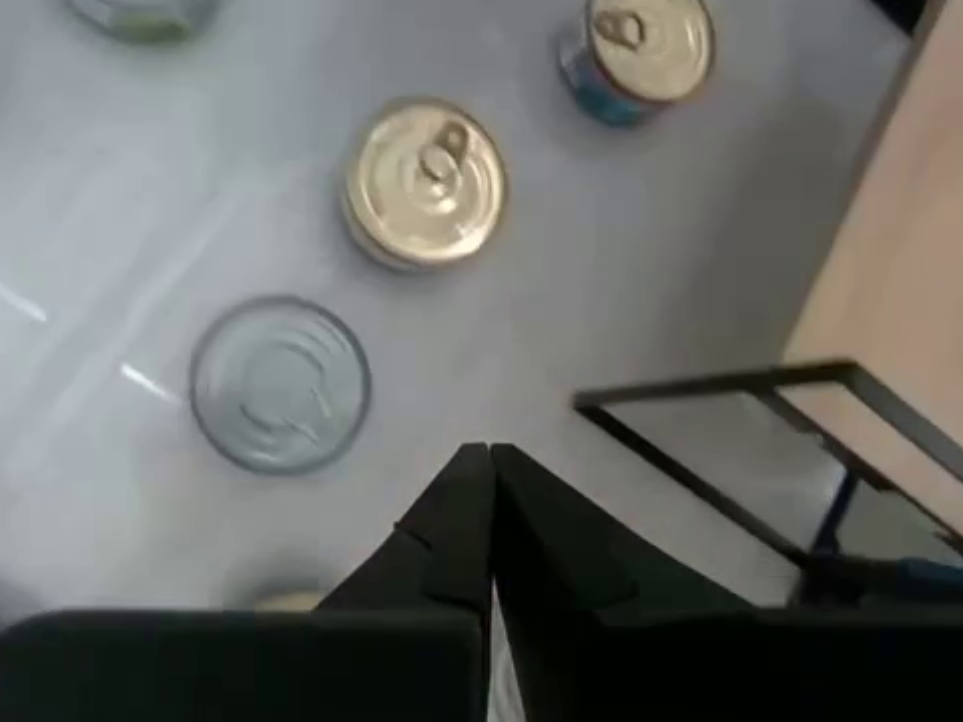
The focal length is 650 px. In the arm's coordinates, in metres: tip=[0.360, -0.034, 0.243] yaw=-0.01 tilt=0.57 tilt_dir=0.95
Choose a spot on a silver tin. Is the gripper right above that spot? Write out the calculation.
Silver tin: pixel (428, 185)
Spot straight below the gripper: (288, 455)
Gap right in the image: about 0.066 m
Gap up in the image: about 0.136 m
Image right, in the arm's axes = (cos(yaw), sin(yaw)) = (cos(-0.01), sin(-0.01)) = (1.000, -0.010)
Image up, in the arm's axes = (-sin(yaw), cos(yaw)) = (0.010, 1.000)
Move = gap right * image right + gap up * image up = 0.066 * (1.000, -0.010) + 0.136 * (0.010, 1.000) = (0.067, 0.135) m
New position = tip + move = (0.360, -0.034) + (0.067, 0.135) = (0.427, 0.101) m
Distance to move = sqrt(0.067^2 + 0.135^2) = 0.151 m
Lined up (within 0.02 m)? 0.151 >= 0.02, so no
